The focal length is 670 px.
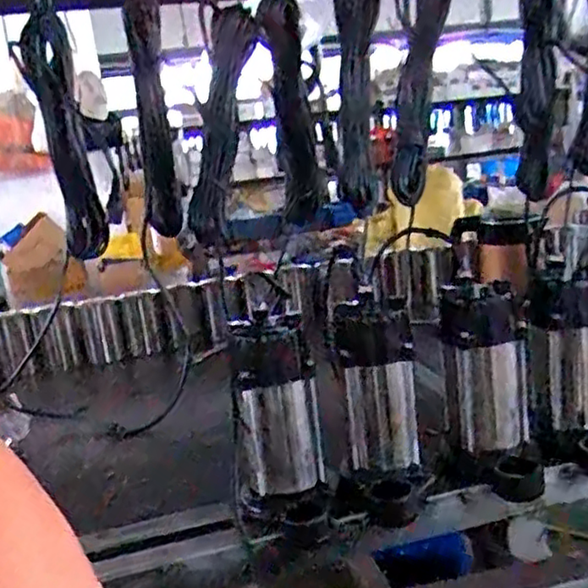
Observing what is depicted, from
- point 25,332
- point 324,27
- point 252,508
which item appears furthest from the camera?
point 25,332

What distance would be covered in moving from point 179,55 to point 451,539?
0.955m

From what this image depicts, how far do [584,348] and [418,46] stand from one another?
0.501 m

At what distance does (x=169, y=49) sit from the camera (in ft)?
4.120

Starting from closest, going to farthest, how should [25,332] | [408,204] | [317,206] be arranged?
[408,204]
[317,206]
[25,332]

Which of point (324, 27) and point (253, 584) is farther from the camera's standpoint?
point (324, 27)

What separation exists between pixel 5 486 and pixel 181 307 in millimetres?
1083

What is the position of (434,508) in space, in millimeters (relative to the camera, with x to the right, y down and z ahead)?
(170, 260, 810)

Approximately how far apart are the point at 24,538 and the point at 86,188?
0.759m

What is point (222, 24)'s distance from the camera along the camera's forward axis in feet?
3.286

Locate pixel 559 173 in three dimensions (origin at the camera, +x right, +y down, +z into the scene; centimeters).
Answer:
(78.8, -35.6, 200.5)

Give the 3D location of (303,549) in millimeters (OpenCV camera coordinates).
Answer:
(10, 278, 726)

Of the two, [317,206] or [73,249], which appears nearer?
[73,249]

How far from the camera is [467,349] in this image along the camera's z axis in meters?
0.819

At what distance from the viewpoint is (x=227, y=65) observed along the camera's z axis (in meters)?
1.010

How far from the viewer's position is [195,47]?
1230mm

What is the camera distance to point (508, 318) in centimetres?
80.0

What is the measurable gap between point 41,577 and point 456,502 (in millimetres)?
583

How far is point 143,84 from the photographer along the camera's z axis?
3.167ft

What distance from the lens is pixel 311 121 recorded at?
1092 millimetres

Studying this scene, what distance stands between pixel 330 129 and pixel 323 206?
0.209 m

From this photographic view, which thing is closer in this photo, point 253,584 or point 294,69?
point 253,584

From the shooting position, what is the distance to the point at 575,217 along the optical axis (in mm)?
1593
